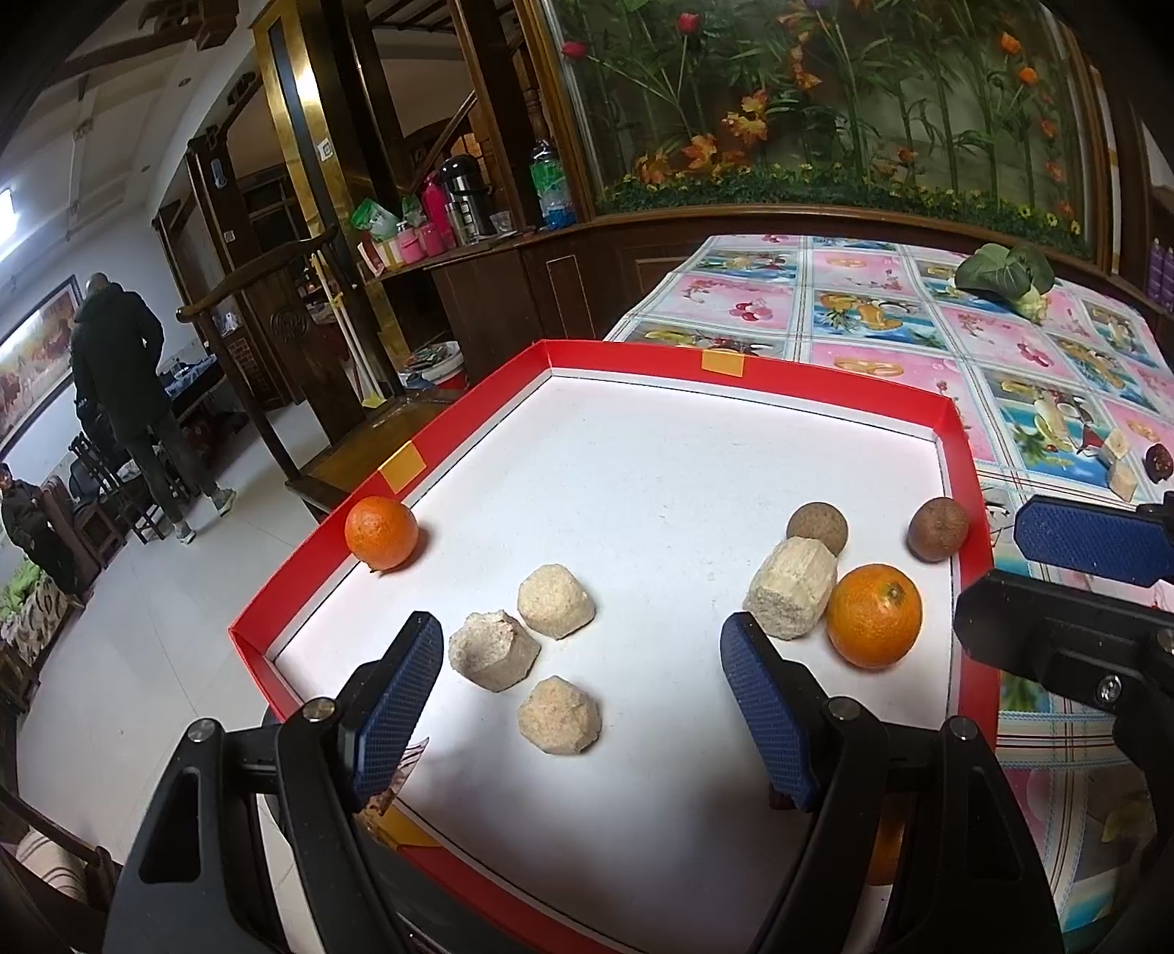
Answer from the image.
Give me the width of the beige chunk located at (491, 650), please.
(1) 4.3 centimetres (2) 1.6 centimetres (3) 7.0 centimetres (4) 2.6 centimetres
(4) 2.6 centimetres
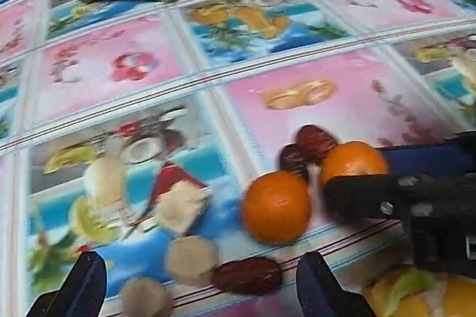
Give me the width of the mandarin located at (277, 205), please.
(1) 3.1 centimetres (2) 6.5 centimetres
(1) 3.1 centimetres
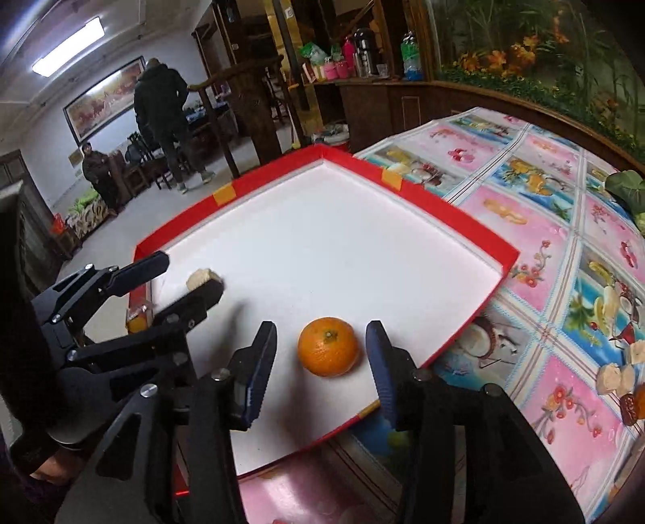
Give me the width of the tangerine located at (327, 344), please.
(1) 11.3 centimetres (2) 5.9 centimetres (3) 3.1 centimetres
(3) 3.1 centimetres
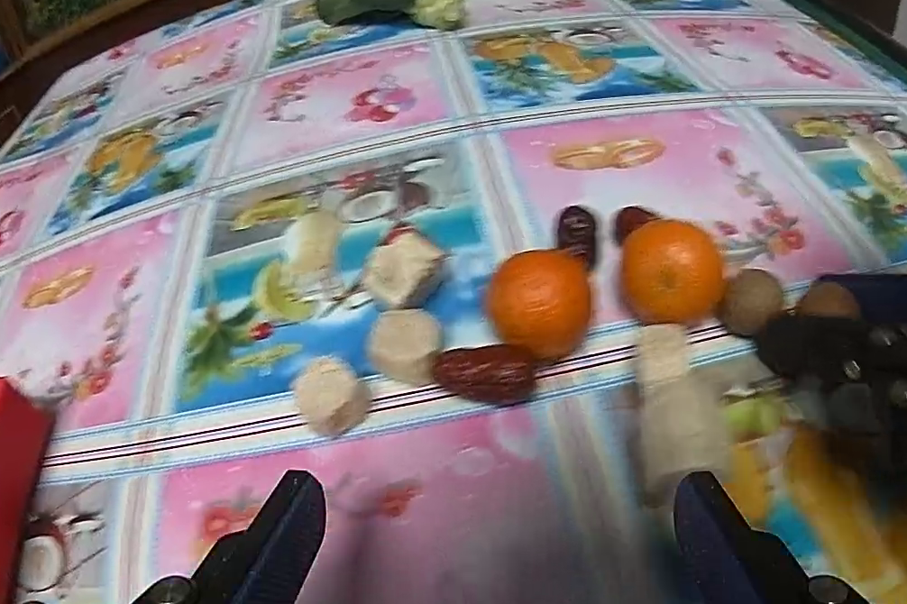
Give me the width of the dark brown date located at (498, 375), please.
1.6 centimetres
